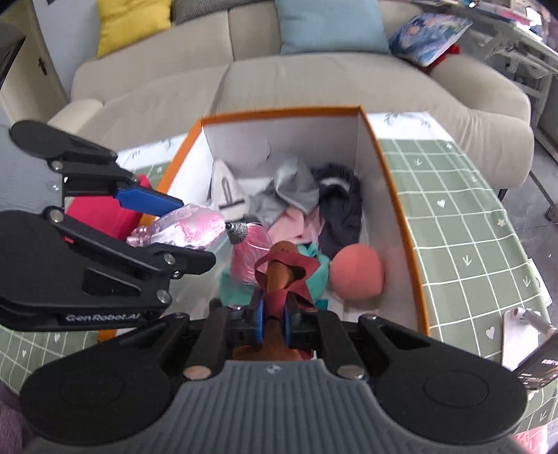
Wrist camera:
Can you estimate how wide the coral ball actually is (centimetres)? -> 4.5 centimetres
